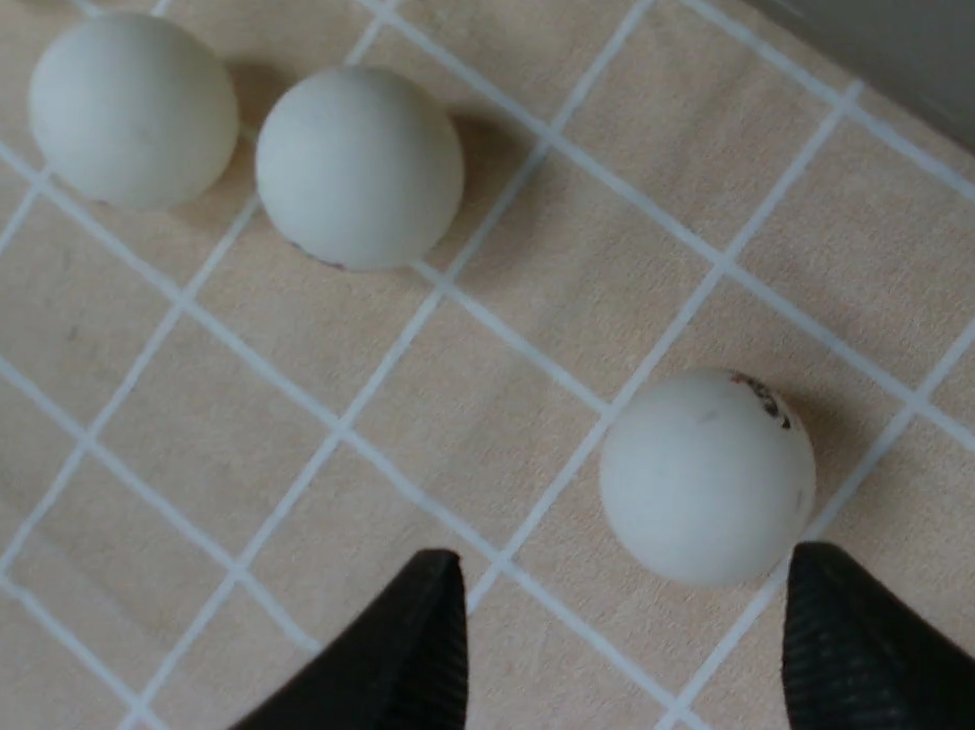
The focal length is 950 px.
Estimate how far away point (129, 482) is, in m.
0.22
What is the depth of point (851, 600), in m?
0.10
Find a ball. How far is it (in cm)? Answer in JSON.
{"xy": [706, 450], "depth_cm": 16.4}
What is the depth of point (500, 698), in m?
0.20
